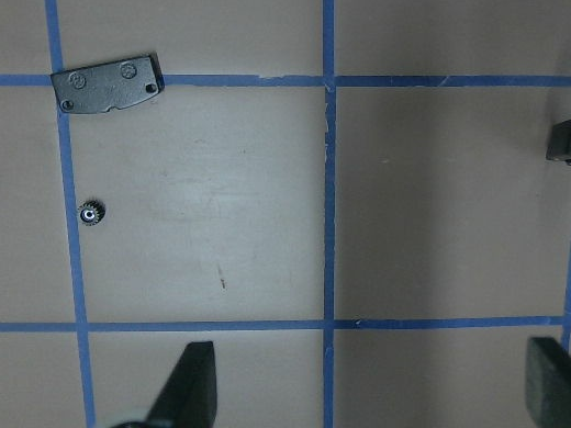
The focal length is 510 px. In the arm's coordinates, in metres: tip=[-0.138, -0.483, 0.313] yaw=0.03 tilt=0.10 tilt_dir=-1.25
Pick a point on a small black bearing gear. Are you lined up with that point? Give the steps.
Small black bearing gear: pixel (91, 211)
Going straight down, the gripper lands at: (332, 161)
Error right in the image ≈ -0.221 m
Error up in the image ≈ -0.042 m
Image right, in the arm's axes = (cos(yaw), sin(yaw)) = (cos(0.03), sin(0.03)) = (1.000, 0.030)
Image up, in the arm's axes = (-sin(yaw), cos(yaw)) = (-0.030, 1.000)
Move = error right × image right + error up × image up = -0.221 × (1.000, 0.030) + (-0.042) × (-0.030, 1.000) = (-0.220, -0.049) m
Goal = tip + move = (-0.138, -0.483) + (-0.220, -0.049) = (-0.358, -0.532) m
Distance to move = √((-0.220)² + (-0.049)²) = 0.225 m
Lined up (within 0.02 m)? 0.225 ≥ 0.02, so no
